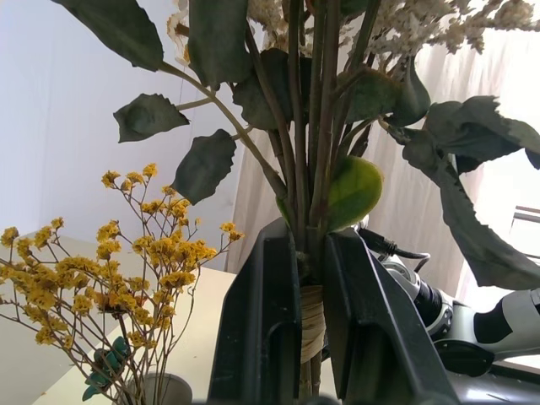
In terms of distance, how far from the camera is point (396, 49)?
0.081m

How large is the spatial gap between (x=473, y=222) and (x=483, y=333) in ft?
1.172

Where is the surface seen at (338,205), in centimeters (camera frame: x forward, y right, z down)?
(8.8, 1.8, 0.0)

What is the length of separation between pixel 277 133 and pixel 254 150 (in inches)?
0.78

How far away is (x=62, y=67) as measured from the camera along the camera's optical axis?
0.801m

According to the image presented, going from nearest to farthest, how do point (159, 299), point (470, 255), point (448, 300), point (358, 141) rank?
point (470, 255), point (358, 141), point (159, 299), point (448, 300)

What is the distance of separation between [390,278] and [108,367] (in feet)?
0.741

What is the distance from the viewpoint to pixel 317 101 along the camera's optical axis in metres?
0.081

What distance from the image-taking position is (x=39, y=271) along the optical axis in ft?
0.604

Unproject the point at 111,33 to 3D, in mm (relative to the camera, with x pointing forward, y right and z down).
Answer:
(91, -43, -47)

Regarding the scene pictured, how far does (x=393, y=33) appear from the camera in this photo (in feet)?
0.267

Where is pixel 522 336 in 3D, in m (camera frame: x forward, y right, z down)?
(0.324, 0.249, 0.130)

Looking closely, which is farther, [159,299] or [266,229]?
[159,299]

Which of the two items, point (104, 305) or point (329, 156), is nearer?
point (329, 156)

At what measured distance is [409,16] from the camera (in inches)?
3.15

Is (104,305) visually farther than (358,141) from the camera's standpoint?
Yes

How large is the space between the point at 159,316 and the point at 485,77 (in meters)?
1.265

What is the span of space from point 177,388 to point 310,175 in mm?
247

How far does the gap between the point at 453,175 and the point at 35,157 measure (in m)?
0.916

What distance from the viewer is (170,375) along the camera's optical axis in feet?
0.878

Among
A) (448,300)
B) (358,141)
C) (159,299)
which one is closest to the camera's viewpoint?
(358,141)

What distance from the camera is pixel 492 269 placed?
0.075 metres

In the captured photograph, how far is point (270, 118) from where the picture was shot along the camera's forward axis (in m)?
0.088
